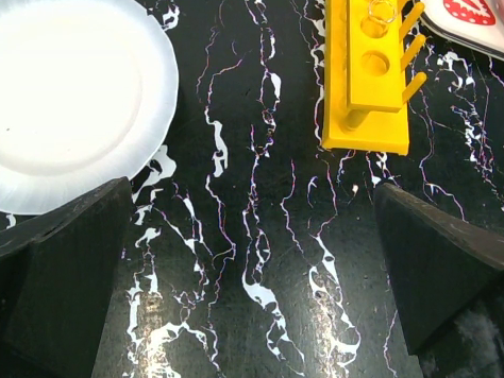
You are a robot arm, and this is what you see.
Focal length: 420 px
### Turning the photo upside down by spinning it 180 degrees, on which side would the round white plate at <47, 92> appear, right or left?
right

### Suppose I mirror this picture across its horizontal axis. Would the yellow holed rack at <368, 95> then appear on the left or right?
right

